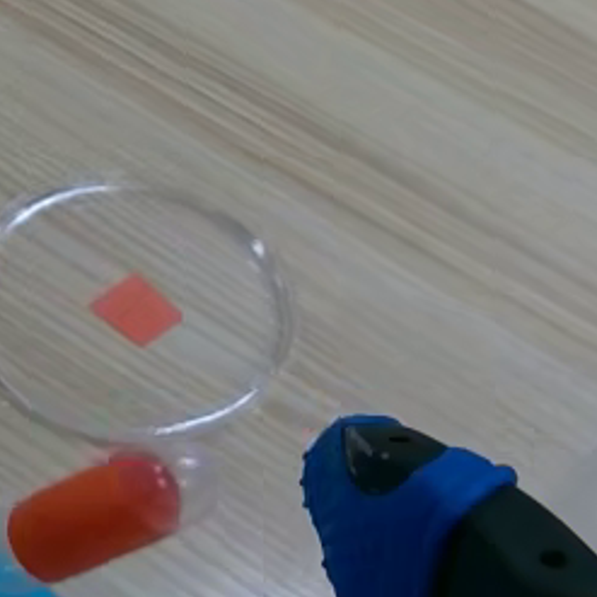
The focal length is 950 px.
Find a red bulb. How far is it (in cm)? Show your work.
Location: (95, 518)
Opposite edges: (75, 475), (113, 558)
Size in the image = √((113 − 75)² + (558 − 475)²) = 91 px
Real size ≈ 1.2 cm
Depth = focal length × real size / size in the image = 950 × 1.2 / 91 = 12.5 cm
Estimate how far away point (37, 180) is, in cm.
29.1
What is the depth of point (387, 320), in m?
0.286
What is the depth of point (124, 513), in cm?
11.7
